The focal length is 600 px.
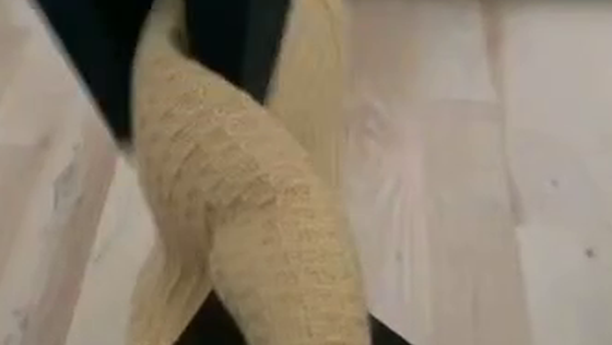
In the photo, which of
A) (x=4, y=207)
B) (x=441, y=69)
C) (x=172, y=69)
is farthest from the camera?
(x=441, y=69)

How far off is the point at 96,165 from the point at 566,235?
26.5 cm

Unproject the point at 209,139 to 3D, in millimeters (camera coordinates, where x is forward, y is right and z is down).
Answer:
(80, -13, -4)

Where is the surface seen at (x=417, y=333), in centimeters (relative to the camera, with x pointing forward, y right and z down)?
(29.8, 5.3, 7.9)

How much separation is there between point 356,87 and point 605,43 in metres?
0.169

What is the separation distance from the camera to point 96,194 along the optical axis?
333mm

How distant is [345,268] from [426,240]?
0.856 feet

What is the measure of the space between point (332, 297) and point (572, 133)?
0.342 metres

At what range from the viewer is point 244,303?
0.074 meters

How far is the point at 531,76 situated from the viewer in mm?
402

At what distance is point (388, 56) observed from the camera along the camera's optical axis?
409 millimetres

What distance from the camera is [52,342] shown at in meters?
0.282

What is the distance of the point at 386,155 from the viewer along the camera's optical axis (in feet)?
1.183

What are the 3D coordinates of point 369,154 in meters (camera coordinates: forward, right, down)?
(0.360, 0.036, -0.011)

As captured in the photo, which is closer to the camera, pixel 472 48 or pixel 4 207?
pixel 4 207

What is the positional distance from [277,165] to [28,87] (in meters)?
0.354

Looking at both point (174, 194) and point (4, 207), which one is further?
point (4, 207)

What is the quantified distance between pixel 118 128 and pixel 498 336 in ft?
0.846

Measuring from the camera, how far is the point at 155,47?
3.19 inches

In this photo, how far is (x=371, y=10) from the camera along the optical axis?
1.421 feet

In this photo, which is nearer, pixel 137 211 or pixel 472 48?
pixel 137 211

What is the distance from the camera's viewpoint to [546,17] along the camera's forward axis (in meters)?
0.435

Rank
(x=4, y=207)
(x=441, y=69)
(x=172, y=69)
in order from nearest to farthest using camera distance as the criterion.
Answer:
(x=172, y=69) < (x=4, y=207) < (x=441, y=69)
